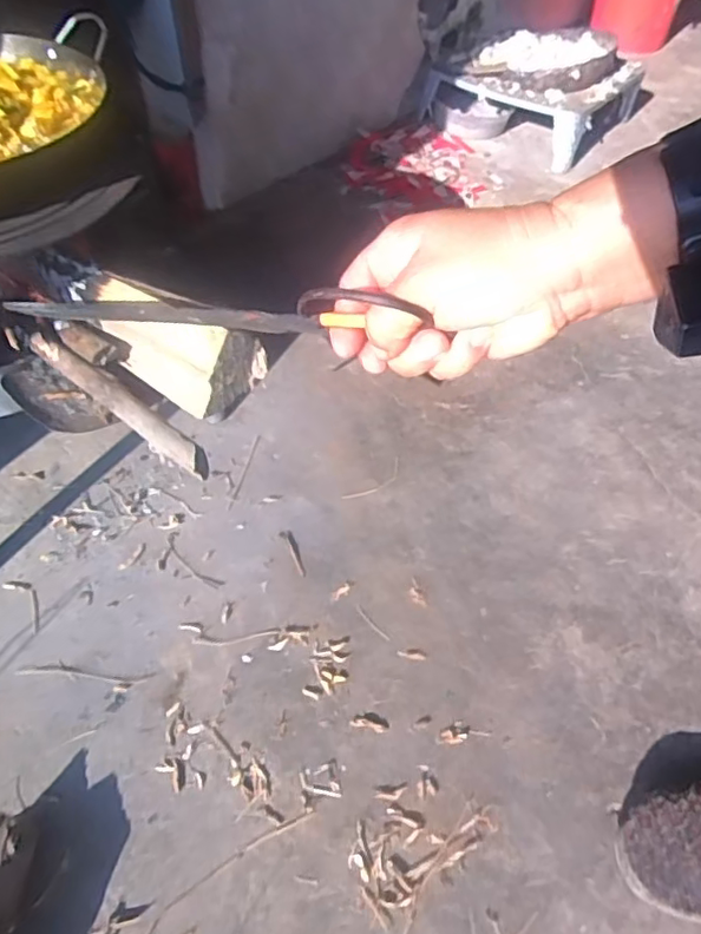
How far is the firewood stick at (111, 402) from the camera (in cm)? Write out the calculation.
Opposite edges: (35, 333), (207, 474)
Actual size ≈ 21.5 cm
Size in the image = √((207 − 35)² + (474 − 333)²) = 222 px
Focal length ≈ 660 px
Depth = focal length × actual size ÷ size in the image = 660 × 21.5 ÷ 222 = 63.9 cm
